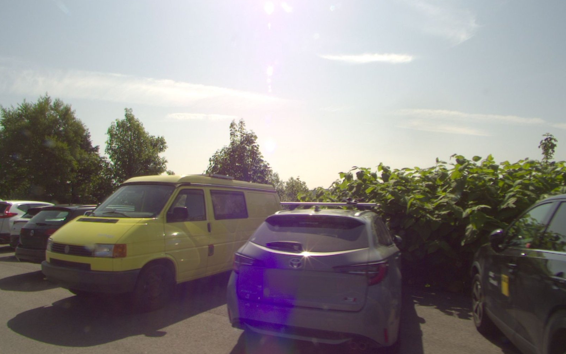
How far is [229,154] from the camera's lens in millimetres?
15022

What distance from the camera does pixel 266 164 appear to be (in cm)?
1499

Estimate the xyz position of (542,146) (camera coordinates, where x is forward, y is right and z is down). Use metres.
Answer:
(10.90, 7.76, -0.87)

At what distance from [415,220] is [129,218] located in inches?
205

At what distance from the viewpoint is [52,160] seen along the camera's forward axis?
70.5ft

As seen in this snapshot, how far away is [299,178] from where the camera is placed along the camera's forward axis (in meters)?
19.0

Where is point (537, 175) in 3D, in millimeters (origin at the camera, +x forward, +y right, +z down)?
(6254, 4387, -10)

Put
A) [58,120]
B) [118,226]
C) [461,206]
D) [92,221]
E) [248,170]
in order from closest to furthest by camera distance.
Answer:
[118,226], [92,221], [461,206], [248,170], [58,120]

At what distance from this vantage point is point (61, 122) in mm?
23281

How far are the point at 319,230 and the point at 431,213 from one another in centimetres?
443

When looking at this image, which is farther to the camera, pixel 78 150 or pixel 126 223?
pixel 78 150

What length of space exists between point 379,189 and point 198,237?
4033 mm

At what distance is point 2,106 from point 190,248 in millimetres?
23788

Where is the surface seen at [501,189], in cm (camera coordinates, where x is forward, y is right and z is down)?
(669, 404, 23)

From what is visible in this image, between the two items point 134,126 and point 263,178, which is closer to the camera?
point 263,178

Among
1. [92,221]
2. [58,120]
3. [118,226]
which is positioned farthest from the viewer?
[58,120]

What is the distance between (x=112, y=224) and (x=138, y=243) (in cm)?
49

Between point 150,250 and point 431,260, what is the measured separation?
5197mm

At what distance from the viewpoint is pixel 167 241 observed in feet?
16.3

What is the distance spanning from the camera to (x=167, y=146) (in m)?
26.8

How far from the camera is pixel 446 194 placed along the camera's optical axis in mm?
7531

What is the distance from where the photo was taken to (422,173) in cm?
771

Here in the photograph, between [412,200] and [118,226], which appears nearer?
[118,226]
